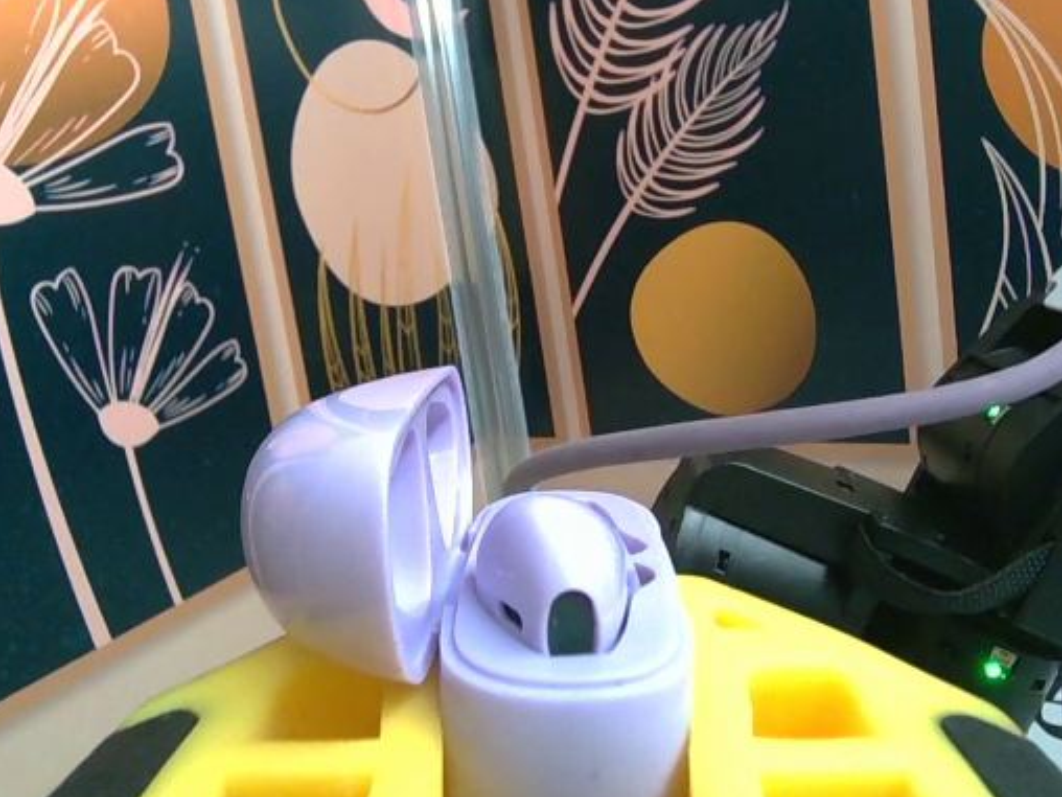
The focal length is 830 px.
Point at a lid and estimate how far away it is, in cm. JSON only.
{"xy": [358, 488], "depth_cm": 6.5}
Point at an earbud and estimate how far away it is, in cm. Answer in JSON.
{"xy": [557, 582], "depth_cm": 6.5}
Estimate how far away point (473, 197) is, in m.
0.851
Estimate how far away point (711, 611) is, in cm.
8.0
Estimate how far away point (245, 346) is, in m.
0.641
